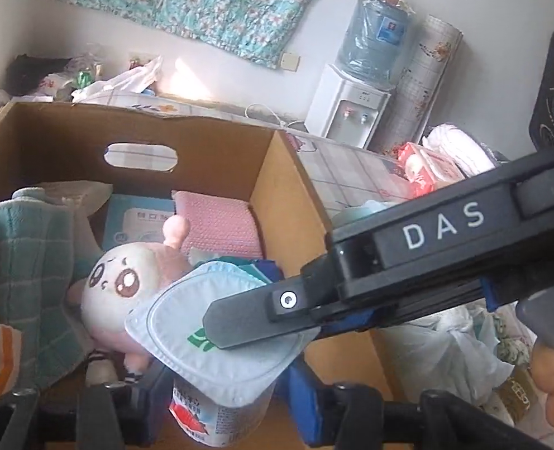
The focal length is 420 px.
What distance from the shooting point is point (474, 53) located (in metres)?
1.940

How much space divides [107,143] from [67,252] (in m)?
0.169

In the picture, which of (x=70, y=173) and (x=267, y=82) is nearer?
(x=70, y=173)

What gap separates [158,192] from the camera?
46.0 cm

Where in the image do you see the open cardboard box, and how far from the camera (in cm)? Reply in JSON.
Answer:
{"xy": [282, 200], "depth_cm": 39.2}

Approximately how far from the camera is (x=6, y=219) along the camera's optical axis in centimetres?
25.4

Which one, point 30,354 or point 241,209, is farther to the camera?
point 241,209

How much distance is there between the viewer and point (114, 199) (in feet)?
1.363

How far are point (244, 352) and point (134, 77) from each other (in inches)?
70.17

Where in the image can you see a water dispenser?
(354, 111)

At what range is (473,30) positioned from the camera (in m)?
1.865

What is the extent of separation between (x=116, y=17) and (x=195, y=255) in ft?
6.020

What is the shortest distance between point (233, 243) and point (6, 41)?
173.4cm

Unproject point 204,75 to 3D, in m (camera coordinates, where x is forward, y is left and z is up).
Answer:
(1.970, 0.346, 0.752)

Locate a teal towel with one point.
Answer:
[25,273]

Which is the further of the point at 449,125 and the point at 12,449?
the point at 449,125

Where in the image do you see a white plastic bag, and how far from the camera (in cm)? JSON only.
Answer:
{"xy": [438, 334], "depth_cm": 30.4}

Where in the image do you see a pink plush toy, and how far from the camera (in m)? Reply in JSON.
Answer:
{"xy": [120, 290], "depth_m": 0.265}

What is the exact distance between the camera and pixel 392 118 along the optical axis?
202.8 centimetres

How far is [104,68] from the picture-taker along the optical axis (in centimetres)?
186.1

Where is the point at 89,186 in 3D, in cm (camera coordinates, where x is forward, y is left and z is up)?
(39.4, 18.9, 4.2)

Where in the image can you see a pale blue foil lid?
(181, 329)

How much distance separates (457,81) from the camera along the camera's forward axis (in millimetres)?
2034
